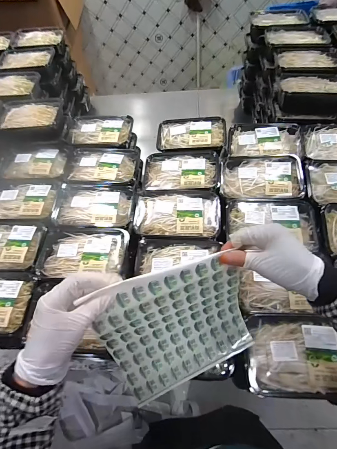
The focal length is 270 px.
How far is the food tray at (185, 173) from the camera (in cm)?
67.8
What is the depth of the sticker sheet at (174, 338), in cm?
40.0
